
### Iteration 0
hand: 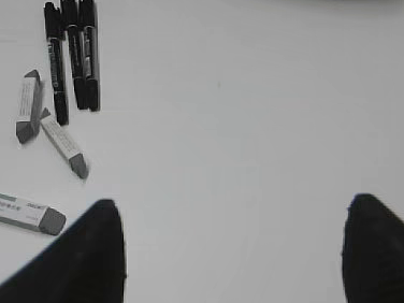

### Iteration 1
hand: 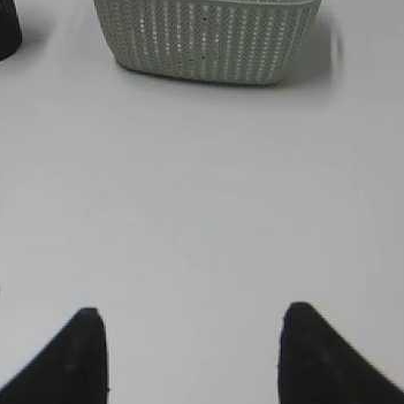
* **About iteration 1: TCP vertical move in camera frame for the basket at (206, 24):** up
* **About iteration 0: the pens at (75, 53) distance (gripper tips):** 0.36 m
